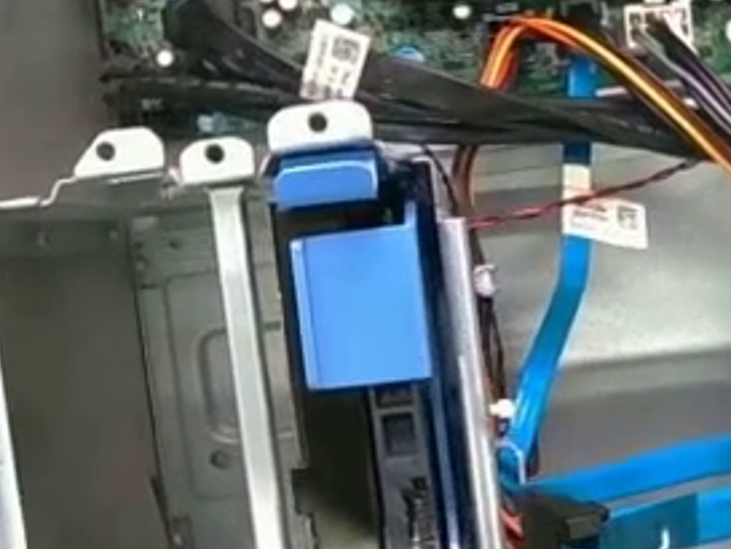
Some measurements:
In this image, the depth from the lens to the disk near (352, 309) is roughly 7 inches.
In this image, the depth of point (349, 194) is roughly 7 inches.
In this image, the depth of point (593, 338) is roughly 13 inches.
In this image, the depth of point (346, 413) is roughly 7 inches.
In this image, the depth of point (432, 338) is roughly 7 inches.
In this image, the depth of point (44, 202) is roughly 7 inches.
